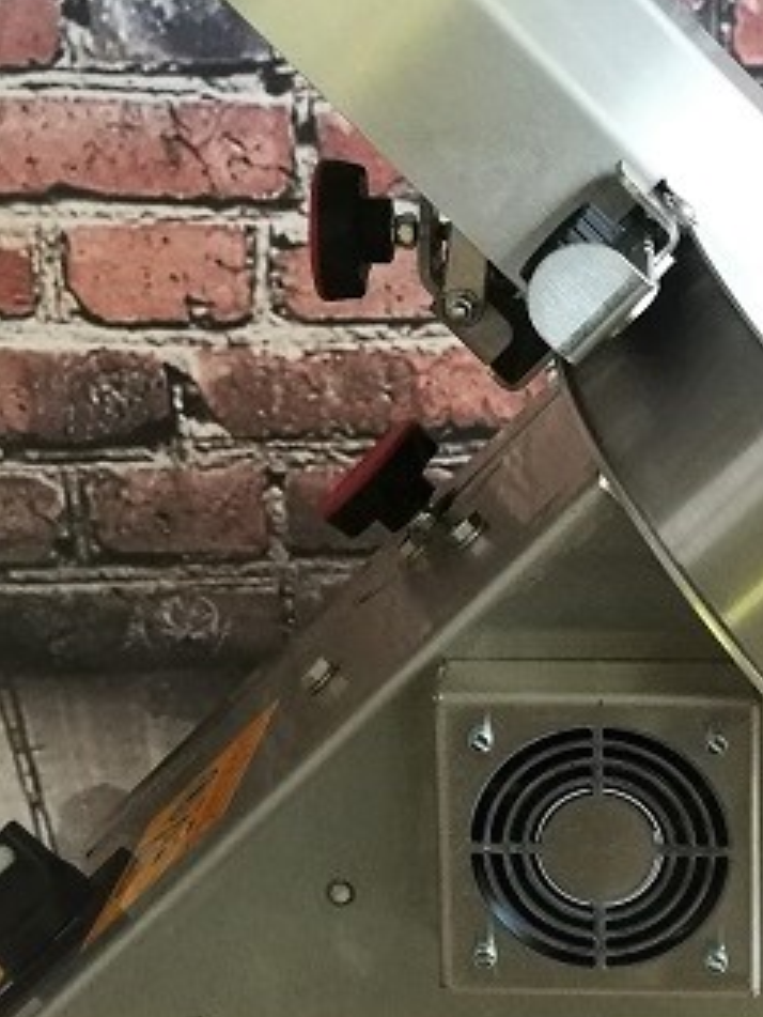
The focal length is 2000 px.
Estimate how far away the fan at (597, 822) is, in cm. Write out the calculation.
Opposite edges: (438, 841), (760, 841)
Actual size ≈ 10.1 cm
Size in the image = 760 - 438 = 322 px
Distance from the camera = focal length · actual size / size in the image = 2000 · 10.1 / 322 = 62.7 cm
